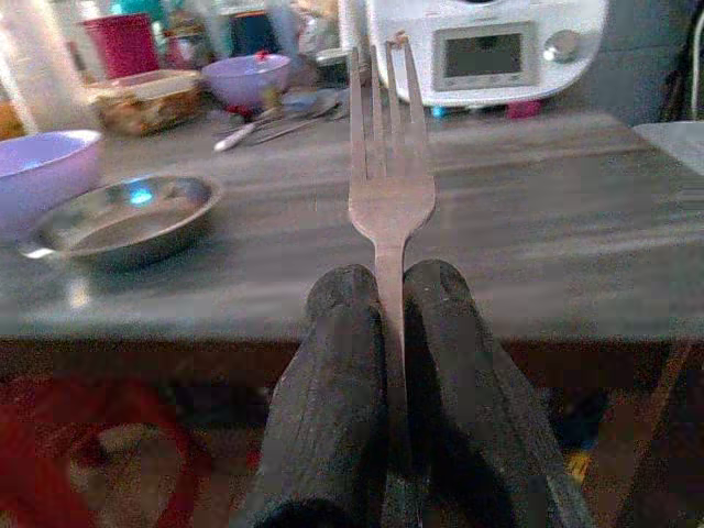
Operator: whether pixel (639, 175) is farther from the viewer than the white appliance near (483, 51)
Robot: Nope
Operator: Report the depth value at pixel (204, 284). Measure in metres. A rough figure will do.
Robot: 0.29
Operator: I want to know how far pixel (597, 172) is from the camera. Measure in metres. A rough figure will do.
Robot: 0.38
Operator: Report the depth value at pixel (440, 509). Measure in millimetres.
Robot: 64
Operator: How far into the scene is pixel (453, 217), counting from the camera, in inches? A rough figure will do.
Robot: 13
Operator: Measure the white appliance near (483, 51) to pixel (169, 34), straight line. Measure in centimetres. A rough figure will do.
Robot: 57
